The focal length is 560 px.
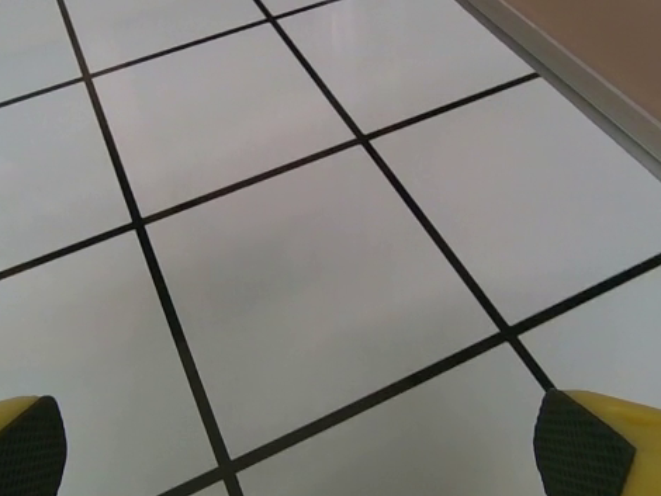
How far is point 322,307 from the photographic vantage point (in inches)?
7.71

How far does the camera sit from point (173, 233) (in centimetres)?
21.2

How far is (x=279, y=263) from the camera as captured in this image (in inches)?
8.09

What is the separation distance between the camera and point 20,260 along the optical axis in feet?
0.67

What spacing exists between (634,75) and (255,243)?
19.1cm

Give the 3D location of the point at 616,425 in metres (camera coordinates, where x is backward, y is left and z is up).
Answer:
(-0.079, -0.039, -0.024)

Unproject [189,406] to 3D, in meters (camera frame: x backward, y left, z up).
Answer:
(-0.176, 0.045, -0.050)

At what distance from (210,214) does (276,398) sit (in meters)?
0.08

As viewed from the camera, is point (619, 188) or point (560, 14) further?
point (560, 14)

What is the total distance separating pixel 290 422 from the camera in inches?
6.84

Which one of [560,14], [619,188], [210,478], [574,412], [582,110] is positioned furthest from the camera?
[560,14]

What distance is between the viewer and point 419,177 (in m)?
0.23

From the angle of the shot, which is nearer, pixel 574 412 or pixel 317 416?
pixel 574 412

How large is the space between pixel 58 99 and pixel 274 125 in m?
0.11

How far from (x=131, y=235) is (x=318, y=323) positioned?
8.2cm

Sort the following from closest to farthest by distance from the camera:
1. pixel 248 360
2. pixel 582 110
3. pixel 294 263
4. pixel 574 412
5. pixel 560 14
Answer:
pixel 574 412, pixel 248 360, pixel 294 263, pixel 582 110, pixel 560 14

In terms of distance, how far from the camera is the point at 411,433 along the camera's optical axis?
173 millimetres

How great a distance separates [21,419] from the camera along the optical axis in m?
0.08

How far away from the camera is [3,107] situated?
9.88 inches

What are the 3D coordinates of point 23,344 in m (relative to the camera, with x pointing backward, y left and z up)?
(-0.185, 0.106, -0.034)

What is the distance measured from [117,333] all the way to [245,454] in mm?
61

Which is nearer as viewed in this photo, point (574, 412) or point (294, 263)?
point (574, 412)

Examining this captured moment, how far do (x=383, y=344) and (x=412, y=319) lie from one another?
0.01 metres
